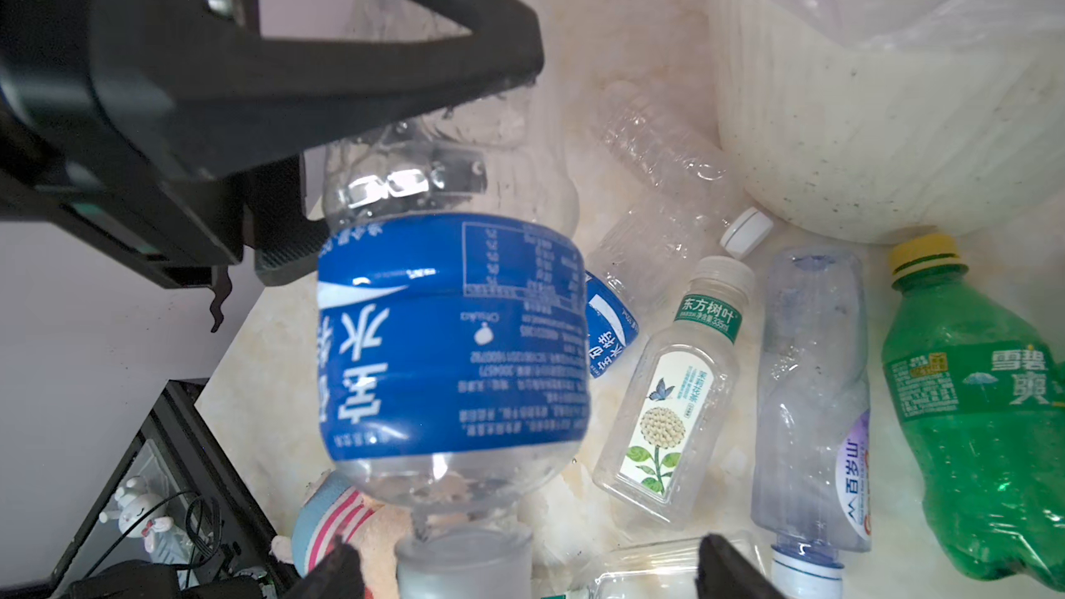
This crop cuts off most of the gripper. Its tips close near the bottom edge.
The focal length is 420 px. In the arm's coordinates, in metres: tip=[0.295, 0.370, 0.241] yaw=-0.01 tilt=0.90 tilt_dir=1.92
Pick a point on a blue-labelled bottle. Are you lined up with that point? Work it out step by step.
Blue-labelled bottle: pixel (452, 341)
Going straight down, the gripper lands at: (655, 513)
Gap right in the image ≈ 0.001 m
Gap up in the image ≈ 0.038 m
Image right, in the arm's axes = (cos(yaw), sin(yaw)) = (cos(-0.01), sin(-0.01)) = (1.000, -0.010)
Image up, in the arm's axes = (-sin(yaw), cos(yaw)) = (0.010, 1.000)
Move = gap right * image right + gap up * image up = 0.001 * (1.000, -0.010) + 0.038 * (0.010, 1.000) = (0.001, 0.038) m
Goal = tip + move = (0.295, 0.370) + (0.001, 0.038) = (0.296, 0.408) m
Length of the move = sqrt(0.001^2 + 0.038^2) = 0.038 m
Lined up (within 0.02 m)? 0.038 >= 0.02, so no
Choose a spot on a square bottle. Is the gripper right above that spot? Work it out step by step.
Square bottle: pixel (671, 406)
Going straight down, the gripper lands at: (655, 513)
Gap right in the image ≈ 0.023 m
Gap up in the image ≈ 0.056 m
Image right, in the arm's axes = (cos(yaw), sin(yaw)) = (cos(-0.01), sin(-0.01)) = (1.000, -0.010)
Image up, in the arm's axes = (-sin(yaw), cos(yaw)) = (0.010, 1.000)
Move = gap right * image right + gap up * image up = 0.023 * (1.000, -0.010) + 0.056 * (0.010, 1.000) = (0.024, 0.056) m
Goal = tip + move = (0.295, 0.370) + (0.024, 0.056) = (0.319, 0.426) m
Length of the move = sqrt(0.024^2 + 0.056^2) = 0.061 m
Lined up (within 0.02 m)? 0.061 >= 0.02, so no
